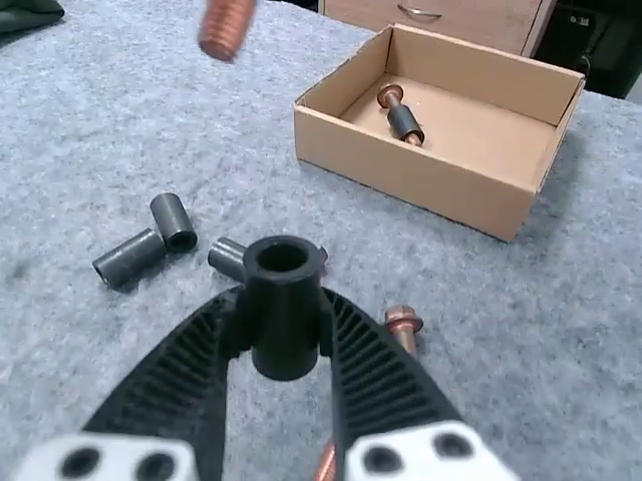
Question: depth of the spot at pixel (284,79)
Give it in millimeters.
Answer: 385 mm

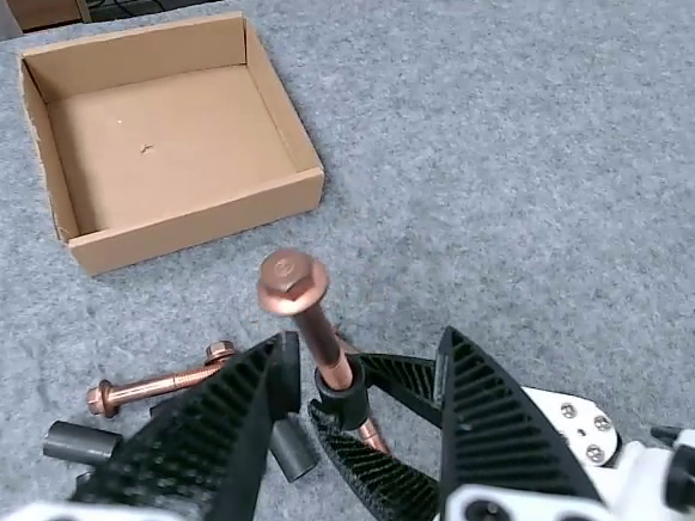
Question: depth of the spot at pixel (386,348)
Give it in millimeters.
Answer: 335 mm

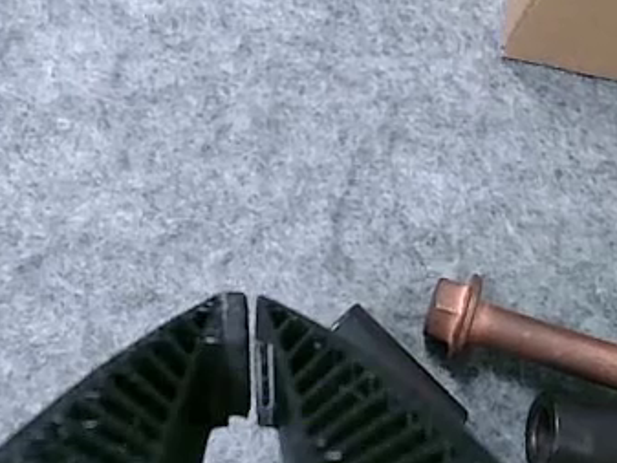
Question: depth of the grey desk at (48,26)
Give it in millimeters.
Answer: 219 mm

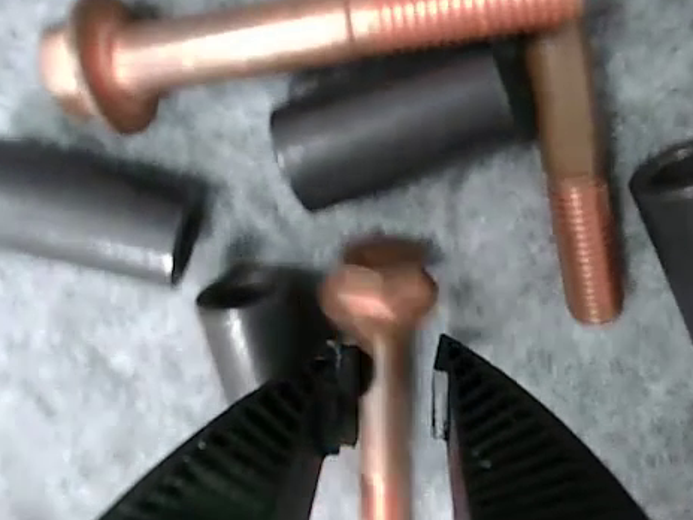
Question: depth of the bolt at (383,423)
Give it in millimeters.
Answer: 125 mm

